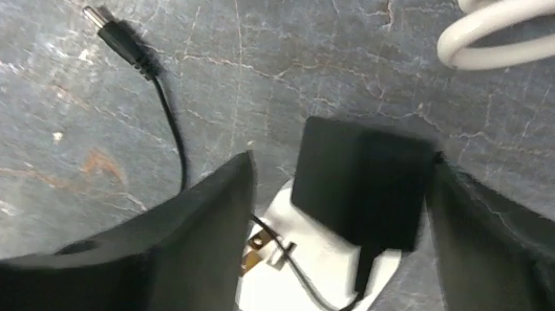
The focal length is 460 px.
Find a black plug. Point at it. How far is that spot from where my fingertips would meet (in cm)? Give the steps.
Where the fingertips would meet: at (340, 161), depth ≈ 15.0 cm
Black plug: at (116, 35), depth ≈ 17.7 cm
Ahead = object depth − fingertip depth = 17.7 − 15.0 = 2.7 cm
Right of the fingertips ≈ -8.8 cm
Down from the fingertips ≈ -4.6 cm
Total distance = √(ahead² + right² + down²) = √(2.7² + (-8.8)² + (-4.6)²) = 10.3 cm
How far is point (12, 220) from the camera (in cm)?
20.1
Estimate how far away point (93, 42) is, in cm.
18.0
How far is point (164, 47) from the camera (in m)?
0.180
